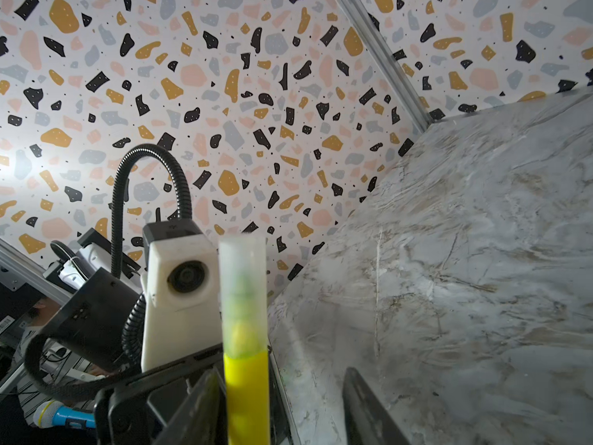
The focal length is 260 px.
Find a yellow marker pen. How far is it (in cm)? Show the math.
Position in the image: (253, 375)
Edge pixels: (224, 352), (267, 351)
Size in the image = sqrt((267 - 224)**2 + (352 - 351)**2) = 43 px
Physical size ~ 1.4 cm
Distance from the camera = focal length * physical size / size in the image = 260 * 1.4 / 43 = 8.5 cm
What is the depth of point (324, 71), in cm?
73.1
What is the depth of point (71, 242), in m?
0.68
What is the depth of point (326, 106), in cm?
75.1
